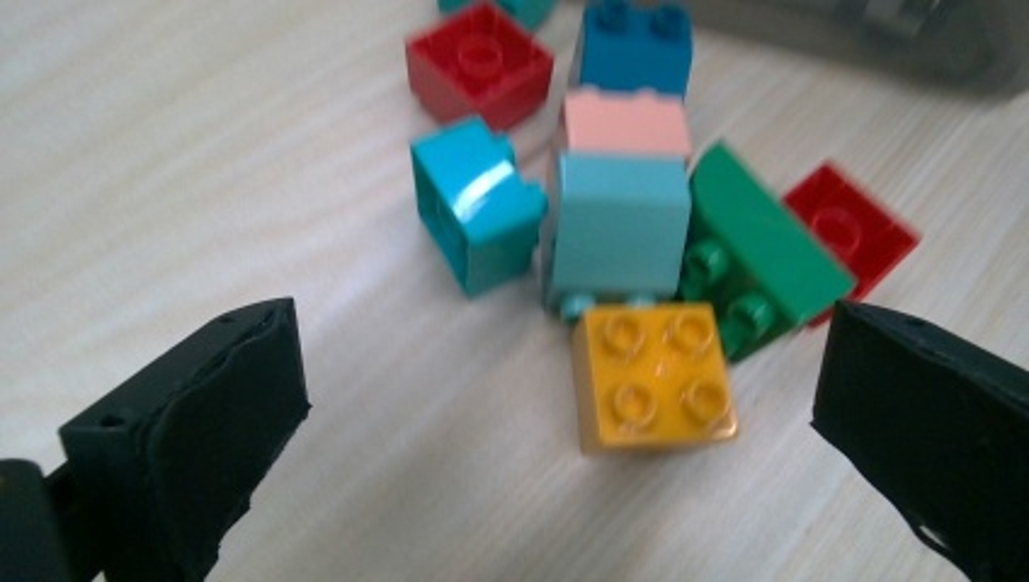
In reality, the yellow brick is 3 centimetres wide.
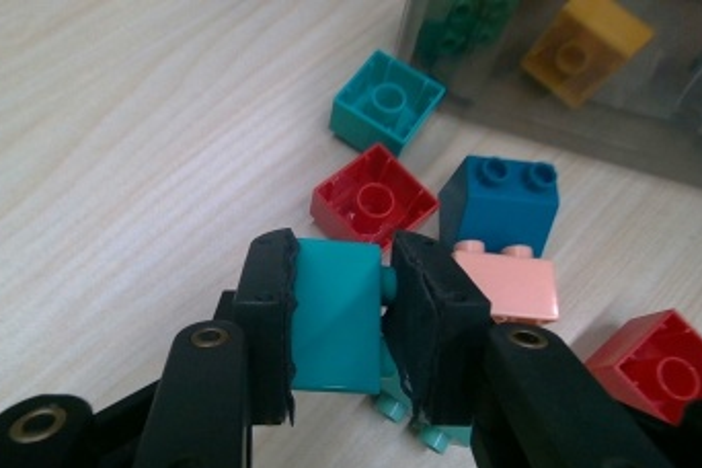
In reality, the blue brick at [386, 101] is 3 centimetres wide.
